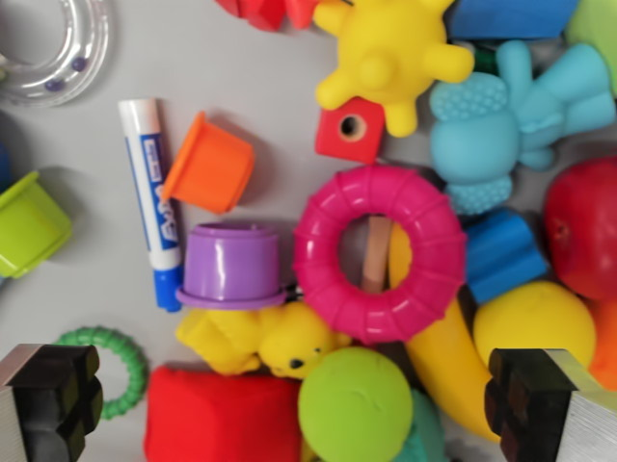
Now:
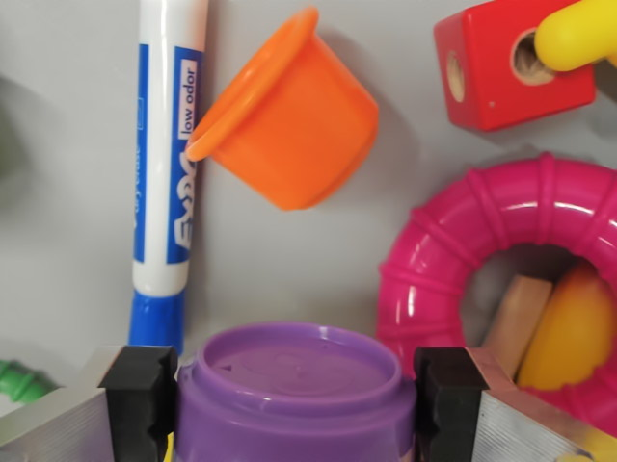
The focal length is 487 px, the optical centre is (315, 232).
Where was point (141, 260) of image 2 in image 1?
[150, 250]
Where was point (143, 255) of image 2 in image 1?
[150, 247]
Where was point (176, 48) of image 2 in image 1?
[141, 135]
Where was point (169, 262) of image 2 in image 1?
[163, 249]
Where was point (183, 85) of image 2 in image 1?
[148, 153]
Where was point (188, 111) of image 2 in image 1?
[154, 166]
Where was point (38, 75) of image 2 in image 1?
[76, 160]
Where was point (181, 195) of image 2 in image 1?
[161, 211]
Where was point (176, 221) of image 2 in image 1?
[162, 226]
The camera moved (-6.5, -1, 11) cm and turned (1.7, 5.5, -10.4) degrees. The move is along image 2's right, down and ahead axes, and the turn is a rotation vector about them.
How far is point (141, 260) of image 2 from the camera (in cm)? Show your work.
Match in image 1: (150, 250)
Lens distortion: small
With the camera's turn undone = (150, 250) rotated by (-1.7, -5.5, 10.4) degrees = (94, 230)
Shift in x = 94 - 141 = -47 px
Pixels from centre = 94 - 315 = -221 px
Depth = (focal length * move right - pixels from centre * move ahead) / shift = (487 * (-6.5) - (-221) * 11) / (-47) = (-3165.5 - (-2431)) / (-47) = -734.5 / (-47) = 15.6 cm
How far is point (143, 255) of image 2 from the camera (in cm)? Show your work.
Match in image 1: (150, 247)
Lens distortion: small
With the camera's turn undone = (150, 247) rotated by (-1.7, -5.5, 10.4) degrees = (95, 227)
Shift in x = 95 - 143 = -48 px
Pixels from centre = 95 - 315 = -220 px
Depth = (focal length * move right - pixels from centre * move ahead) / shift = (487 * (-6.5) - (-220) * 11) / (-48) = (-3165.5 - (-2420)) / (-48) = -745.5 / (-48) = 15.5 cm
